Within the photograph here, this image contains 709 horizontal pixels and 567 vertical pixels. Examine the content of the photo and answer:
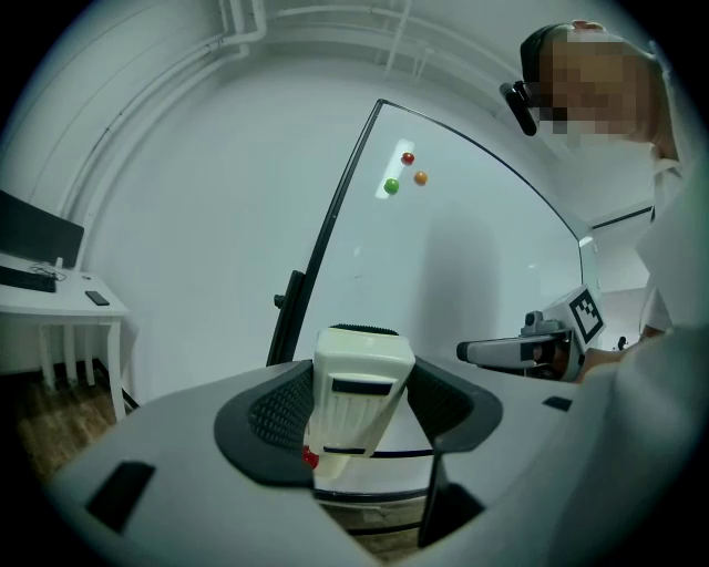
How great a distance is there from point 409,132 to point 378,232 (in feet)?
1.07

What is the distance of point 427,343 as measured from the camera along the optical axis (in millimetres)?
290

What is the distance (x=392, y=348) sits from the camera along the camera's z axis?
8.3cm

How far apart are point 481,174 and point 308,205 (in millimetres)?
484

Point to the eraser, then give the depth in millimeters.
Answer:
[357, 394], 78 millimeters

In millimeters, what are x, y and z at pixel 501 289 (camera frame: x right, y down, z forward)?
(350, 23, 327)

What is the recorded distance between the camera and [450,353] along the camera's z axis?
0.962ft

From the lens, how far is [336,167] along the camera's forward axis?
0.31m

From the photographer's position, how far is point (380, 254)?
300 millimetres

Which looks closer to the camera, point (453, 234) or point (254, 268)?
point (254, 268)

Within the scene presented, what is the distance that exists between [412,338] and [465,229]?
0.880 ft

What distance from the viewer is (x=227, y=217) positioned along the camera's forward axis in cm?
27.5

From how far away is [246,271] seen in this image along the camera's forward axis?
26.9 cm

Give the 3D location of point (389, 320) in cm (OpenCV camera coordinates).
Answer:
(6.0, 7.2, 28.8)

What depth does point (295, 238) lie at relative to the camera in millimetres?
286

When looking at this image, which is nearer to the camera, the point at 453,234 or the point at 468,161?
the point at 453,234

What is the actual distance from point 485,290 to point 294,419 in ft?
1.36

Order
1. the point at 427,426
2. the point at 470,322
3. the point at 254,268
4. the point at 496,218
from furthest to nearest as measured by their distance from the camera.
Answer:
the point at 496,218 > the point at 470,322 > the point at 254,268 > the point at 427,426
